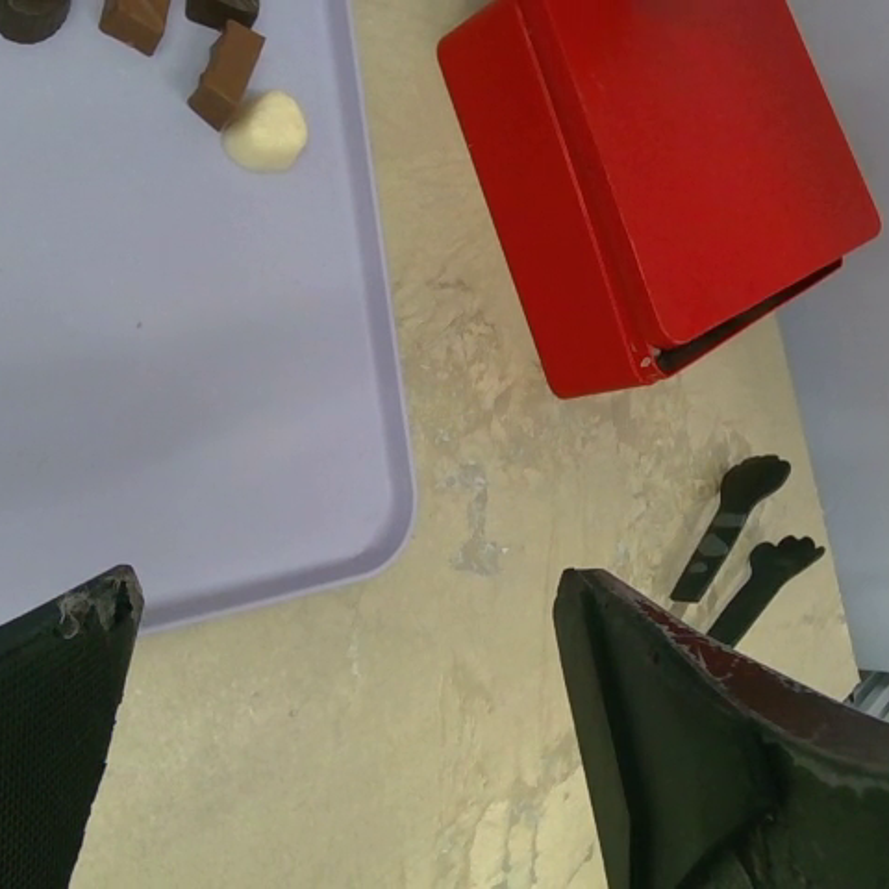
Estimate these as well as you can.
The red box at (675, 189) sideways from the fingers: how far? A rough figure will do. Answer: 0.14 m to the right.
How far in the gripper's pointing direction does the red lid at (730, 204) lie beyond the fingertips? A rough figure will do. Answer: 0.29 m.
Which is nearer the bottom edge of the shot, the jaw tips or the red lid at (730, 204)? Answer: The jaw tips.
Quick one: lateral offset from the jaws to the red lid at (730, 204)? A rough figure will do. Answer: 0.18 m to the right.
